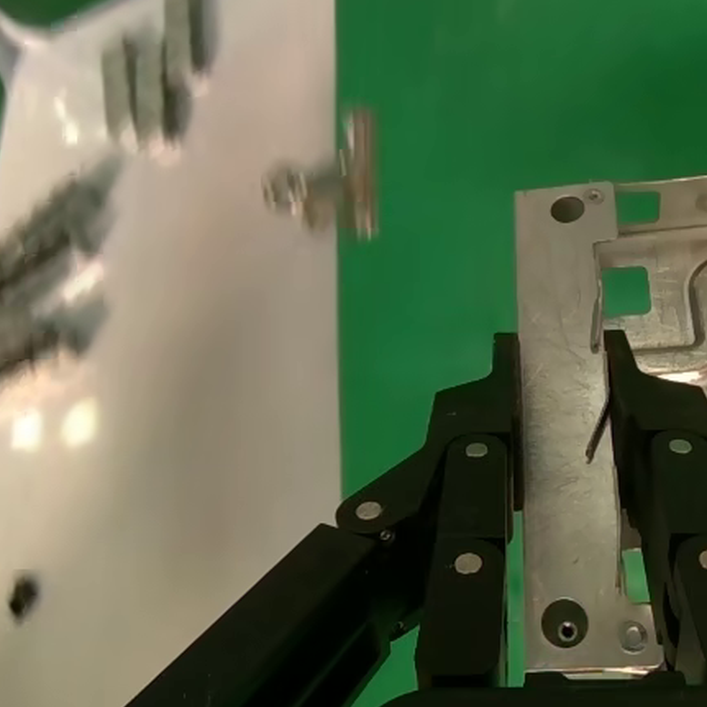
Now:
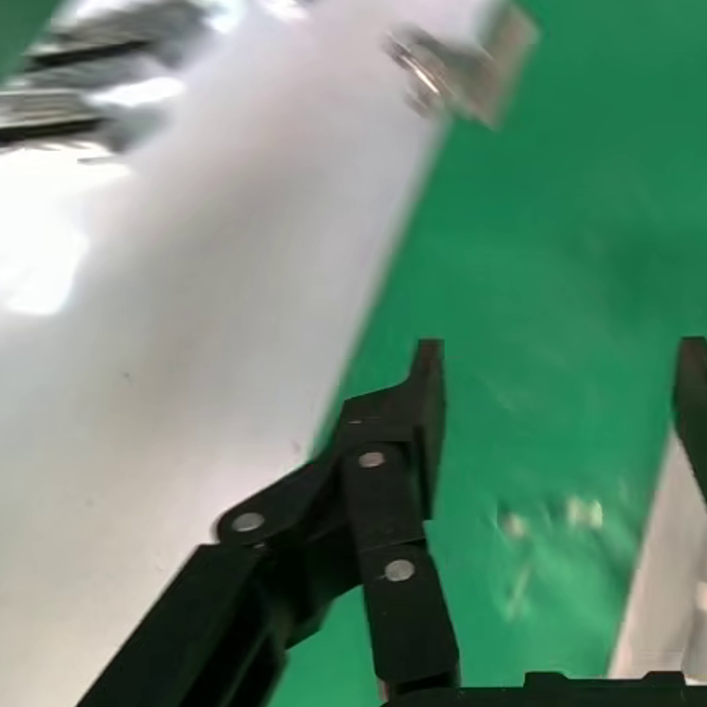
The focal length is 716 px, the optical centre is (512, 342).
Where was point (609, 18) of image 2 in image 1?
[437, 87]
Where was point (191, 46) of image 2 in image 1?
[97, 225]
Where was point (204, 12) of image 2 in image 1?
[96, 186]
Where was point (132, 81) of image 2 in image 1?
[63, 281]
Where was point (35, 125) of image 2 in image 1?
[2, 357]
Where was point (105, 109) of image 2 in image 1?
[52, 318]
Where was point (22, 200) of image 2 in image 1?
[20, 431]
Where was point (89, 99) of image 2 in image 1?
[36, 314]
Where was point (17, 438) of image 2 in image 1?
[109, 646]
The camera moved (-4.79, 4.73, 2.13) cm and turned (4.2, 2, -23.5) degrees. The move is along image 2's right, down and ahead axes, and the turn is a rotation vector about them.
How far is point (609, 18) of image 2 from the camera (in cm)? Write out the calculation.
In image 1: (437, 87)
Lens distortion: small
Without the rotation = (437, 87) rotated by (-4.2, -2, 23.5) degrees = (510, 130)
Parallax in y = 130 - 18 = 112 px
Pixels from centre = 130 - 342 = -212 px
Depth = (focal length * move down - pixels from centre * move ahead) / parallax = (716 * 4.73 - (-212) * 2.13) / 112 = (3386.68 - (-451.56)) / 112 = 3838.24 / 112 = 34.3 cm
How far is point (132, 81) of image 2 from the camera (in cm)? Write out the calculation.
In image 1: (63, 281)
Lens distortion: small
Without the rotation = (63, 281) rotated by (-4.2, -2, 23.5) degrees = (86, 151)
Parallax in y = 151 - 81 = 70 px
Pixels from centre = 151 - 342 = -191 px
Depth = (focal length * move down - pixels from centre * move ahead) / parallax = (716 * 4.73 - (-191) * 2.13) / 70 = (3386.68 - (-406.83)) / 70 = 3793.51 / 70 = 54.2 cm
